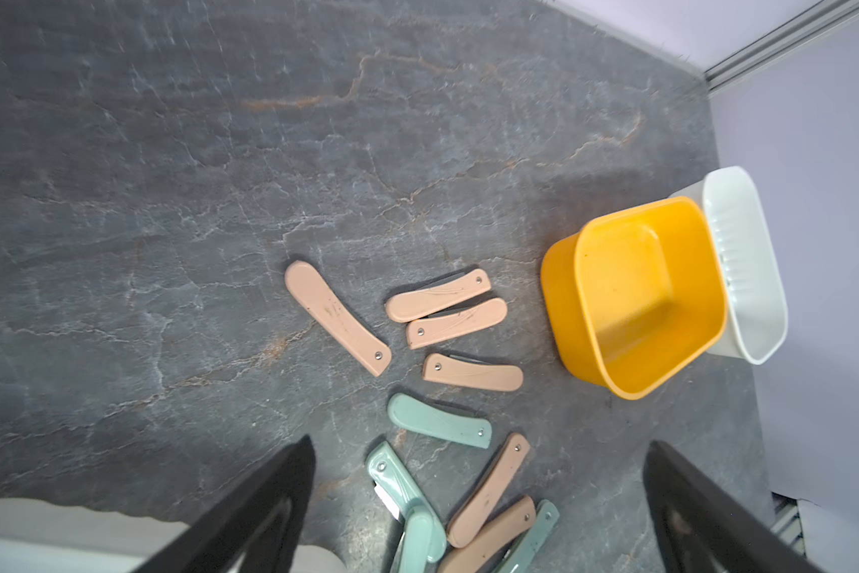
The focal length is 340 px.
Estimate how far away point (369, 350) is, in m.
0.259
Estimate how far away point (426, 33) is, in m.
0.334
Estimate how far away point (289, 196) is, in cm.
25.5
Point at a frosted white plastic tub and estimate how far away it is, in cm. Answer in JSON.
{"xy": [723, 194], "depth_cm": 49.1}
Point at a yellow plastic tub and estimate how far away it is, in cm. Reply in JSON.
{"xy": [633, 287], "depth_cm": 43.4}
